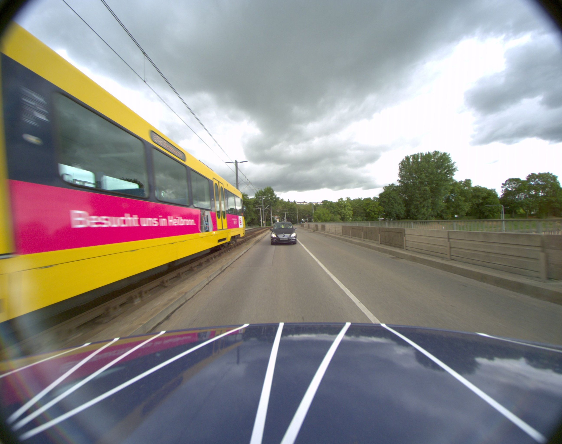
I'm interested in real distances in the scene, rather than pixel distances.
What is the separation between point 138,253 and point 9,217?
66.7 inches

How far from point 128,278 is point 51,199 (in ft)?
5.18

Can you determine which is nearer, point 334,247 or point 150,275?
point 150,275

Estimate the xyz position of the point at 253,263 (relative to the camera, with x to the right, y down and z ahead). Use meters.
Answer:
(-1.18, 1.61, 8.08)

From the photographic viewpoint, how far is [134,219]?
342 centimetres

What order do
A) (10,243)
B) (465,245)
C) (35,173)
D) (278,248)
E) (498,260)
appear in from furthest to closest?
(278,248) > (465,245) > (498,260) > (35,173) > (10,243)

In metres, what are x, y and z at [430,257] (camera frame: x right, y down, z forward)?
(5.05, 1.13, 6.72)

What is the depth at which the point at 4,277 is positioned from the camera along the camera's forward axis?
1768 millimetres

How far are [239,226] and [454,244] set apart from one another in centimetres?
951

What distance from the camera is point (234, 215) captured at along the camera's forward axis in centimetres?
1086

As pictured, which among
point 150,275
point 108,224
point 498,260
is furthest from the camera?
point 498,260

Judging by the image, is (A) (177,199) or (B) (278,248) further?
(B) (278,248)

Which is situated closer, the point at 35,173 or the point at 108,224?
the point at 35,173

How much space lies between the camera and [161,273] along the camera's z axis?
4.42 metres

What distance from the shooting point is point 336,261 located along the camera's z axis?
8.36 metres

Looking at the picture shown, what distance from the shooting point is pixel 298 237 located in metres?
20.9

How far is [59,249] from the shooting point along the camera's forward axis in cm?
223

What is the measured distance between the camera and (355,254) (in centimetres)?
978

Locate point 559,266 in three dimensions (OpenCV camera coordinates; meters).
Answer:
(5.00, 0.76, 3.55)

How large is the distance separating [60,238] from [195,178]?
13.7 feet

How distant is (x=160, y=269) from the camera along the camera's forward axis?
13.6 ft

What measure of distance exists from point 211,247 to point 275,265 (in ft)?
8.17

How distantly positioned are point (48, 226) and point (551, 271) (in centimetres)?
775
